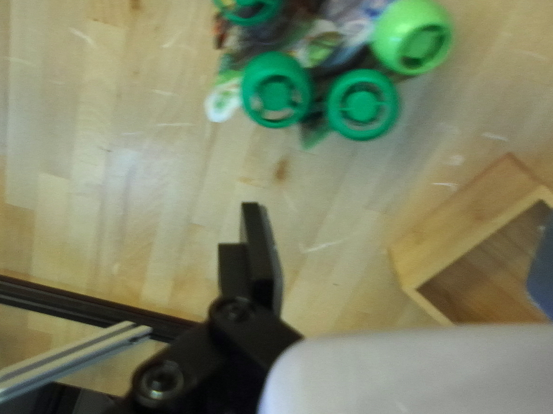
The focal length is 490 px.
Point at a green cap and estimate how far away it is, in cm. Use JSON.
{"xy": [275, 88], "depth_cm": 20.9}
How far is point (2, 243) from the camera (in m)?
0.478
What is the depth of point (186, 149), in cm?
40.7
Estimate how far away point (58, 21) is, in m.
0.360
